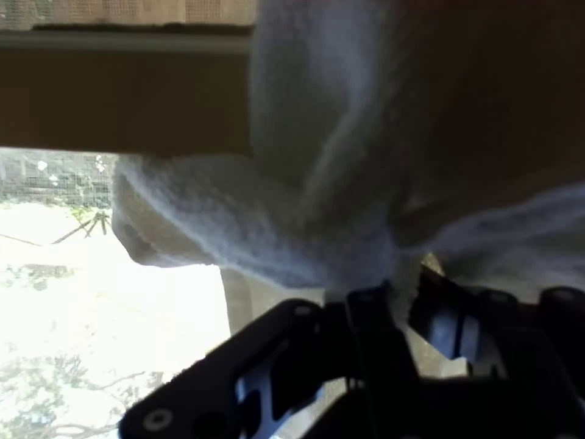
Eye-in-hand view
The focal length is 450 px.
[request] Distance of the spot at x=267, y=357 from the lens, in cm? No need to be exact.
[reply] Around 10 cm.
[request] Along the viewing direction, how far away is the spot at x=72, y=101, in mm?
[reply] Around 126 mm.
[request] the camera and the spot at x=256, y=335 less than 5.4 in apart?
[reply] Yes.
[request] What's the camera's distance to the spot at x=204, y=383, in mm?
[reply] Around 94 mm.
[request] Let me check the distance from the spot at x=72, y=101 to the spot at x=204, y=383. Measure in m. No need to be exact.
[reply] Around 0.09 m.
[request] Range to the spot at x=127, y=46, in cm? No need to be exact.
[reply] Around 12 cm.
